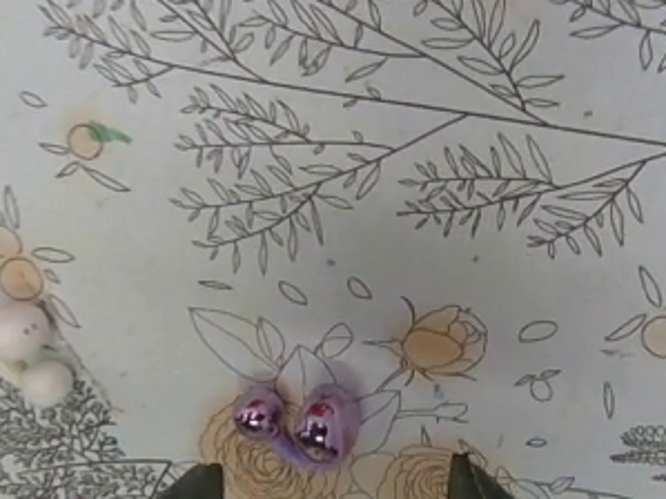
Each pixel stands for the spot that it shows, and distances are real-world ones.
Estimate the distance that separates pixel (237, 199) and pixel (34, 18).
approx. 57 mm
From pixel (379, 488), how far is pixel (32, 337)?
approx. 92 mm
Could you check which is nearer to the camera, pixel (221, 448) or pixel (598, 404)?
pixel (598, 404)
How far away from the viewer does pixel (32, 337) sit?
approx. 210 mm
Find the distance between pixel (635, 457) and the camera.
approx. 188 mm
